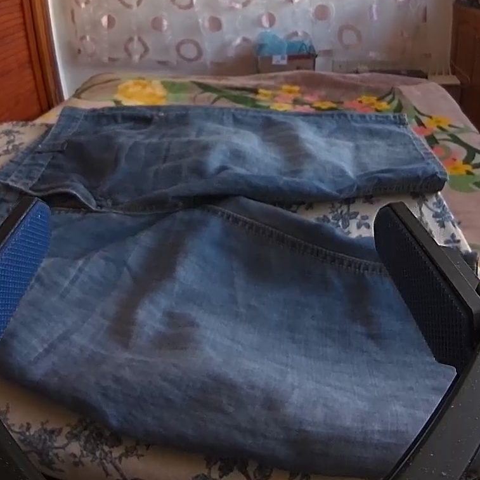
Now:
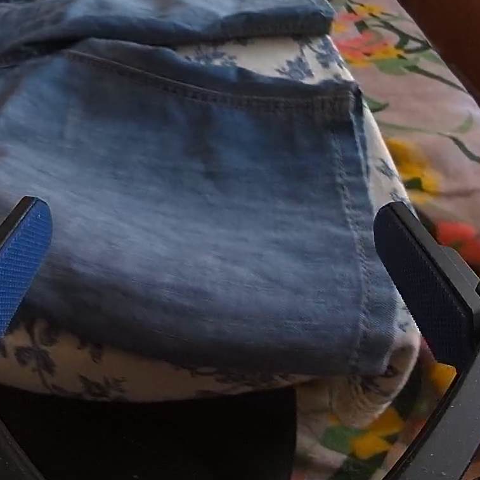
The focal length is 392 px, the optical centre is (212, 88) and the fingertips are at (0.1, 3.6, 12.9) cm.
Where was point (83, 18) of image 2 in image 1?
[227, 173]
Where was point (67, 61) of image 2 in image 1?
[222, 222]
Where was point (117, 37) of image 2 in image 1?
[263, 196]
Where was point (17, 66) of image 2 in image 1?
[165, 217]
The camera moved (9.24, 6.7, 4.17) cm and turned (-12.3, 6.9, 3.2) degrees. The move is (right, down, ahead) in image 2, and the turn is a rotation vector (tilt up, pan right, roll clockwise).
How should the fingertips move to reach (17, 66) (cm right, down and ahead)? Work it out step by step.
Same point in image 1: (165, 217)
Lens distortion: too large to triangulate
Estimated depth ≈ 31.6 cm
Right of the camera ≈ -17.3 cm
Down from the camera ≈ -2.0 cm
From the fingertips = (right, down, depth) - fingertips = (-17.3, -2.0, 31.6) - (0.1, 3.6, 12.9) = (-17.4, -5.6, 18.7) cm
If I closed now, would that point be between the fingertips? no
